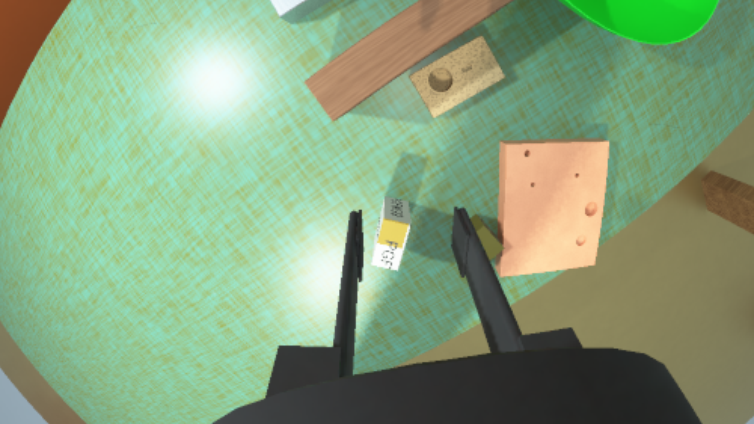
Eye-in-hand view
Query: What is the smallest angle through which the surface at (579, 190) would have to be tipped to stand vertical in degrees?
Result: ~90°.
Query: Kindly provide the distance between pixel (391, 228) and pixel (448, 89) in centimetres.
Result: ~11 cm.
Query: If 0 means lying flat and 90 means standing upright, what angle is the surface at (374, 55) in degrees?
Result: ~0°.
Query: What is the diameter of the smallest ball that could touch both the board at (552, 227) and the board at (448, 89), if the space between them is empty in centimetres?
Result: ~5 cm.
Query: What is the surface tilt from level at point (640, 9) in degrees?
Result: ~54°.
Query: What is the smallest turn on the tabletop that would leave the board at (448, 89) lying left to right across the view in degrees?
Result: ~32°.
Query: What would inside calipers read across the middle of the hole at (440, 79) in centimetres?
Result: ~2 cm.
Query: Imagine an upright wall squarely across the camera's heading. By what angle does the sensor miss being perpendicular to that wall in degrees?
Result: ~20°.
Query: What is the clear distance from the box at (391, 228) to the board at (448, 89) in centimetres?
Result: ~8 cm.
